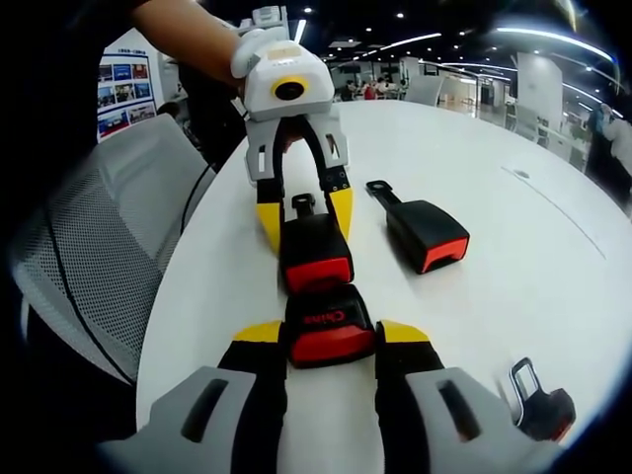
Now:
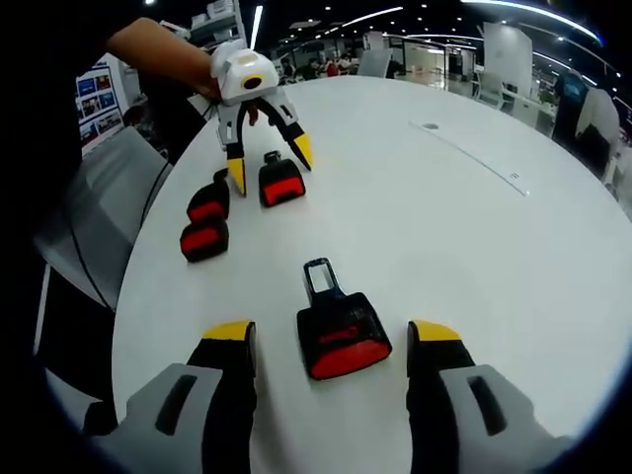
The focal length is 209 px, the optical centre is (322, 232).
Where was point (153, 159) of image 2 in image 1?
[190, 156]
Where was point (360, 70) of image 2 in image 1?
[408, 96]
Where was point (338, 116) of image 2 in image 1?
[423, 145]
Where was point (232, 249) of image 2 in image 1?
hidden
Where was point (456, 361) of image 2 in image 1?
on the gripper
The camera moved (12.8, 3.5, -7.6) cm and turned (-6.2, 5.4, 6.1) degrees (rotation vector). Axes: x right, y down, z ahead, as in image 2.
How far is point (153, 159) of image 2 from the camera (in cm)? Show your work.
Match in image 1: (190, 156)
Lens distortion: too large to triangulate
Estimated depth ≈ 40.9 cm
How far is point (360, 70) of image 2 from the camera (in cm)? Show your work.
Match in image 1: (408, 96)
Lens distortion: too large to triangulate
Estimated depth ≈ 143.0 cm
